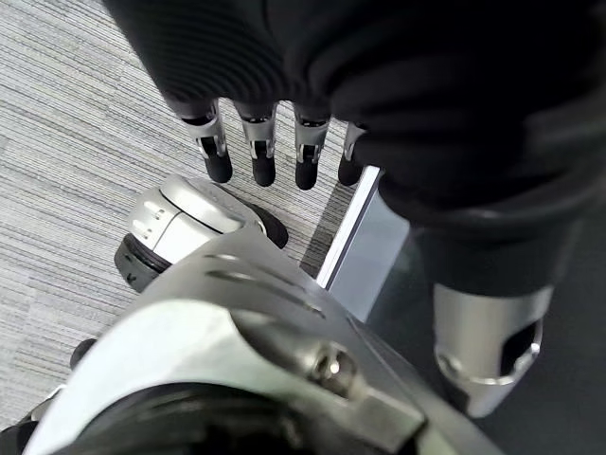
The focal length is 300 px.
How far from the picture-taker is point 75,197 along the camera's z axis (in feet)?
1.740

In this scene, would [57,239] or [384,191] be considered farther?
[57,239]

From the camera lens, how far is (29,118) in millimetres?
497

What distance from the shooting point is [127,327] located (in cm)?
7.6

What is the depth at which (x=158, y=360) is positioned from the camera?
0.223 feet

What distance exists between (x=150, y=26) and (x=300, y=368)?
3.39 inches

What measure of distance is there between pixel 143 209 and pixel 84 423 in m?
0.186

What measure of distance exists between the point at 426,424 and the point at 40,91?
706 mm

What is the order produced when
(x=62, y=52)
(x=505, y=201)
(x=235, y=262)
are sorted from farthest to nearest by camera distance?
(x=62, y=52), (x=235, y=262), (x=505, y=201)

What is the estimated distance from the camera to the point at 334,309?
0.373 ft

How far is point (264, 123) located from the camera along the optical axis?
6.25 inches

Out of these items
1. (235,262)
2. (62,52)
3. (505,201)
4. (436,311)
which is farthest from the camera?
(62,52)

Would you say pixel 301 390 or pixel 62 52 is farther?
pixel 62 52

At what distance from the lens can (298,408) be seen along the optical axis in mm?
62

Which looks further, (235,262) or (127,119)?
(127,119)

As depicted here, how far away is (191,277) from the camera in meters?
0.092

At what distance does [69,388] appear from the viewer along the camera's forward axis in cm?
7.4

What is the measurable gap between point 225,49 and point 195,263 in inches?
2.74

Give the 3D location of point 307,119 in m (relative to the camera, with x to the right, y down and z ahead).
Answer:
(-0.001, -0.065, 0.154)

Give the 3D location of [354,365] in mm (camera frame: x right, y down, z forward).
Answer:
(11, 29, 70)

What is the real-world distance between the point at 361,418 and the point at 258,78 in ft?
0.283

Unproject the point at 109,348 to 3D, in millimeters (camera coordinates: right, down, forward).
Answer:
(-50, 26, 74)

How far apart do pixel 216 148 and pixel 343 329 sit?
0.119 metres
